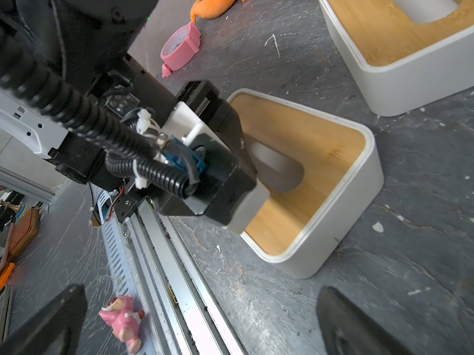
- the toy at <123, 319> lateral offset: 95 mm left
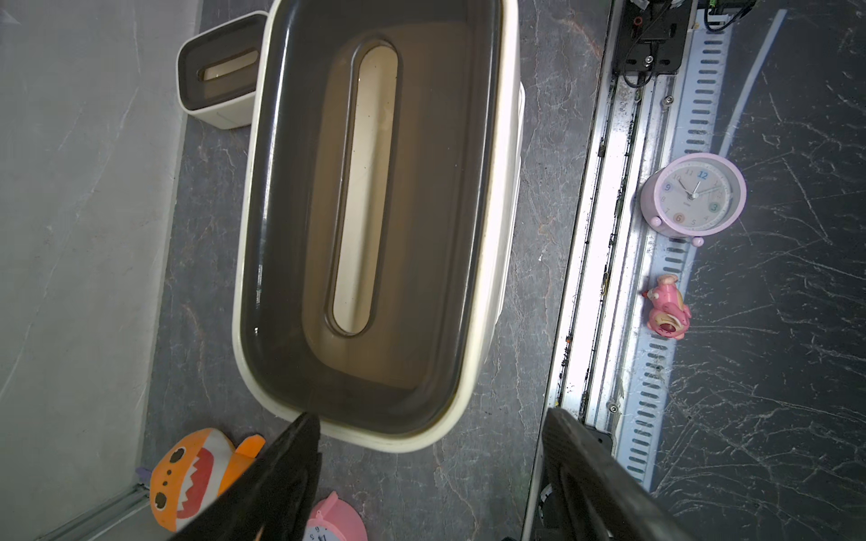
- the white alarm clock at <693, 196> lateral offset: 289 mm right
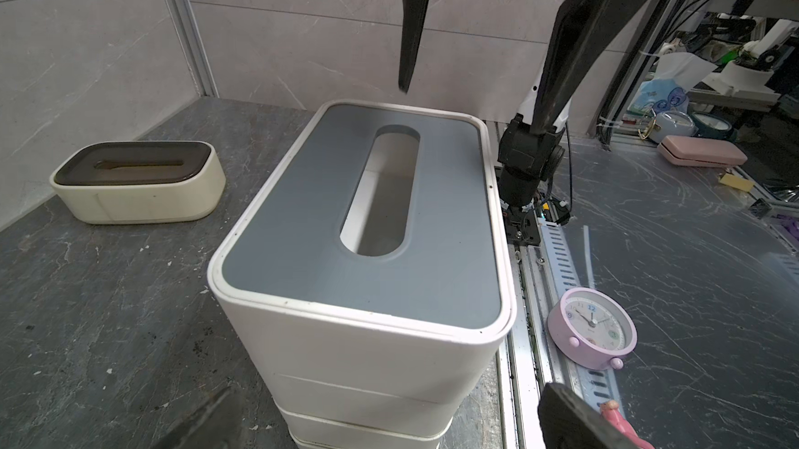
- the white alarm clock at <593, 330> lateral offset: 232 mm right
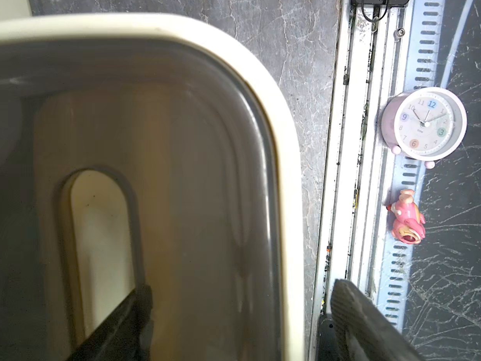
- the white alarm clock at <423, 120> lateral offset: 227 mm right
